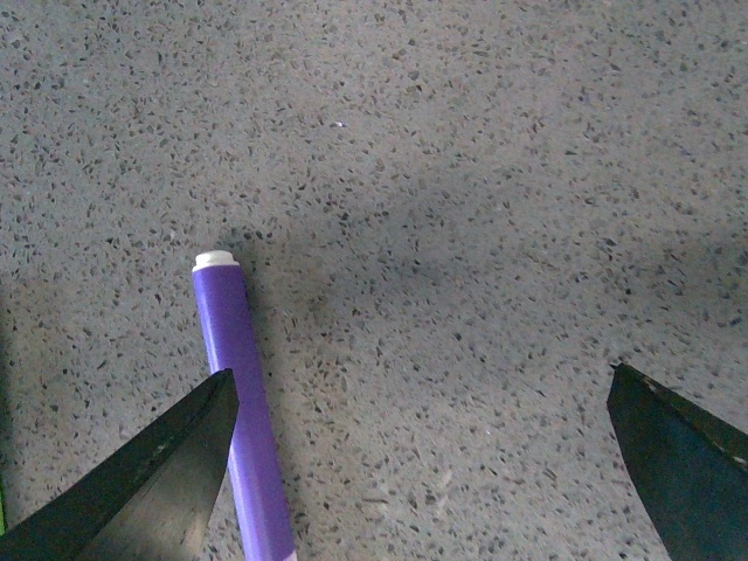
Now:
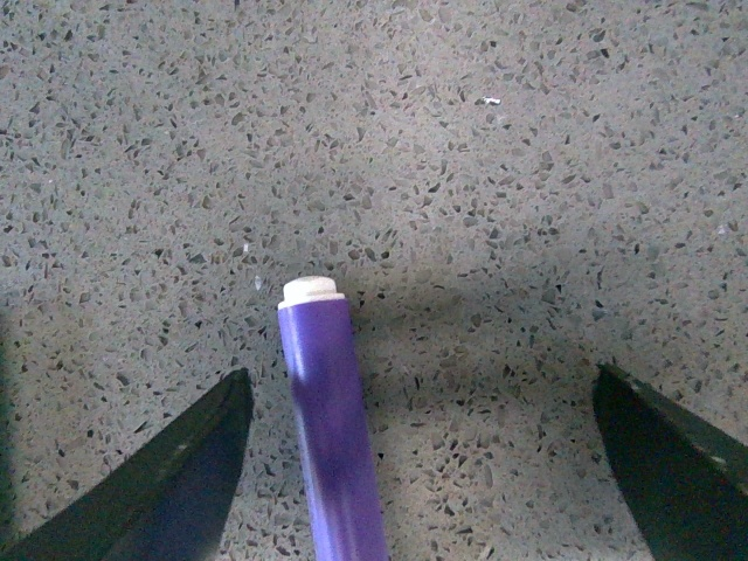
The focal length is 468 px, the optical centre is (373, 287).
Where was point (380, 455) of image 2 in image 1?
[269, 374]
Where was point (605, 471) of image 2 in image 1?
[423, 376]
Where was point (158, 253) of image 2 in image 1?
[109, 240]
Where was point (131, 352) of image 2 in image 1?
[92, 312]
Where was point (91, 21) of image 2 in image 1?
[54, 74]
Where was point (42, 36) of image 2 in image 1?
[18, 87]
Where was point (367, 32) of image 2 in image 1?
[253, 78]
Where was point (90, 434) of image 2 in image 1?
[65, 371]
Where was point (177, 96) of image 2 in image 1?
[119, 128]
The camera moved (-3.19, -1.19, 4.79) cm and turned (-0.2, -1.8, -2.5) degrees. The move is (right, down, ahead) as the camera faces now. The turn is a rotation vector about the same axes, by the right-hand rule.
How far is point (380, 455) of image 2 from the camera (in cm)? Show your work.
Match in image 1: (269, 374)
Lens distortion: small
Without the rotation = (269, 374) rotated by (0.2, 1.8, 2.5) degrees = (281, 367)
Shift in x = 281 − 380 = -99 px
Pixels from centre = 281 − 373 = -92 px
Depth = (focal length × move right − pixels from centre × move ahead) ÷ shift = (468 × (-3.19) − (-92) × 4.79) ÷ (-99) = (-1492.92 − (-440.68)) ÷ (-99) = -1052.24 ÷ (-99) = 10.6 cm
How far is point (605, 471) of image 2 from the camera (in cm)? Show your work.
Match in image 1: (423, 376)
Lens distortion: small
Without the rotation = (423, 376) rotated by (0.2, 1.8, 2.5) degrees = (434, 377)
Shift in x = 434 − 605 = -171 px
Pixels from centre = 434 − 373 = 61 px
Depth = (focal length × move right − pixels from centre × move ahead) ÷ shift = (468 × (-3.19) − 61 × 4.79) ÷ (-171) = (-1492.92 − 292.19) ÷ (-171) = -1785.11 ÷ (-171) = 10.4 cm
